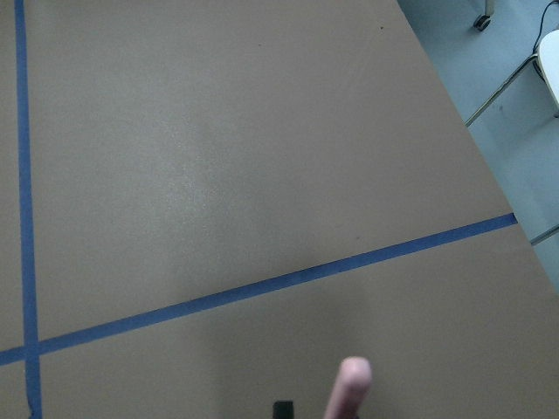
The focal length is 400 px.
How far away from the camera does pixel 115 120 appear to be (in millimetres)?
374

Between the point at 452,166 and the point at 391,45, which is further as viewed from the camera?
the point at 391,45

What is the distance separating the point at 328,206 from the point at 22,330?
25.5 cm

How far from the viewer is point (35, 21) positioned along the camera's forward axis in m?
0.420

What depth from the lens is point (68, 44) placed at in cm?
40.9

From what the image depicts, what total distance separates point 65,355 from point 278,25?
36.5 cm

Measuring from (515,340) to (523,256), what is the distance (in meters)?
0.071

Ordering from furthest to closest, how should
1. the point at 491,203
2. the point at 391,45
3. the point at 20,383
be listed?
1. the point at 391,45
2. the point at 491,203
3. the point at 20,383

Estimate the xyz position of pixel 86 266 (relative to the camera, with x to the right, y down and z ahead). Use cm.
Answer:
(-15.3, 4.6, 31.8)

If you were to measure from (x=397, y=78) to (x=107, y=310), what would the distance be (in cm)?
33.9

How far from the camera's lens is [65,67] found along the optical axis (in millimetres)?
397

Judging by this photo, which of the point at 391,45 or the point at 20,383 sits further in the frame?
the point at 391,45

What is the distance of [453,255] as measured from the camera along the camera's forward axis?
1.092 feet

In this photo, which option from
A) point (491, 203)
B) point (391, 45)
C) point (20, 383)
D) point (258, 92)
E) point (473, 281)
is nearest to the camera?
point (20, 383)

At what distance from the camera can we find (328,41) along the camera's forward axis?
0.423 m

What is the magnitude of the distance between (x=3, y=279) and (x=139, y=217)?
11.1 centimetres

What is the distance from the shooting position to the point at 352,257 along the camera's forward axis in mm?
330

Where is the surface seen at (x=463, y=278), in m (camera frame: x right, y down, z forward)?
(0.147, 0.057, 0.325)

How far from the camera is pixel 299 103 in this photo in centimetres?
39.0

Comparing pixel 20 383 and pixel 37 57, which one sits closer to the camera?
pixel 20 383

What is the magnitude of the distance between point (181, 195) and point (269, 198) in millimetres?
76

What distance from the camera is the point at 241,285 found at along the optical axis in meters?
0.317

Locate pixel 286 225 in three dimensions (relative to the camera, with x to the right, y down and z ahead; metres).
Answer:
(0.005, 0.015, 0.339)
